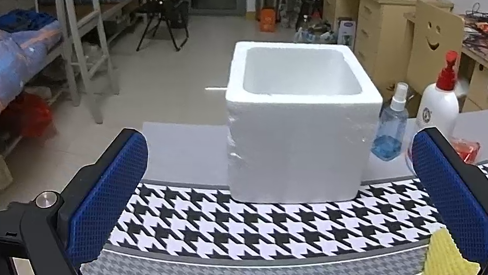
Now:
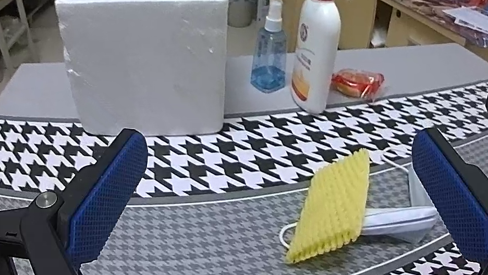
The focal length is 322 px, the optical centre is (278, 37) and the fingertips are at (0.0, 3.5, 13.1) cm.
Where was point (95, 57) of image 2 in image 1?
[259, 143]
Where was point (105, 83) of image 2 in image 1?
[264, 164]
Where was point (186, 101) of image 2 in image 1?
[332, 176]
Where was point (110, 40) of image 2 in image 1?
[277, 130]
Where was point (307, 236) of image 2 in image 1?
out of view
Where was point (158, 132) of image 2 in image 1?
[302, 200]
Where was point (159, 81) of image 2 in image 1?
[314, 162]
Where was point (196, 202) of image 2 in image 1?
[343, 260]
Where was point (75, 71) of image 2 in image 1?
[238, 155]
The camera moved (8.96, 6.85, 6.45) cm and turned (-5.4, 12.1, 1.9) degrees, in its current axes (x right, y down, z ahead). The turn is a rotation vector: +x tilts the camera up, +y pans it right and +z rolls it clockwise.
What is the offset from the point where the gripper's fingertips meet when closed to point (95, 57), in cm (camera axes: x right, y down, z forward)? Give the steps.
Same point in image 1: (259, 143)
Lens distortion: too large to triangulate
Depth by eye ≈ 27.5 cm
Right of the camera ≈ -17.7 cm
Down from the camera ≈ 1.9 cm
From the fingertips = (right, down, depth) - fingertips = (-17.7, 1.9, 27.5) - (0.0, 3.5, 13.1) = (-17.7, -1.6, 14.4) cm
Between the fingers? no
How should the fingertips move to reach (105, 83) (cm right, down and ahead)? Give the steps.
Same point in image 1: (264, 164)
Lens distortion: too large to triangulate
Depth by eye ≈ 28.9 cm
Right of the camera ≈ -17.5 cm
Down from the camera ≈ 4.7 cm
From the fingertips = (right, down, depth) - fingertips = (-17.5, 4.7, 28.9) - (0.0, 3.5, 13.1) = (-17.5, 1.2, 15.8) cm
Between the fingers? no
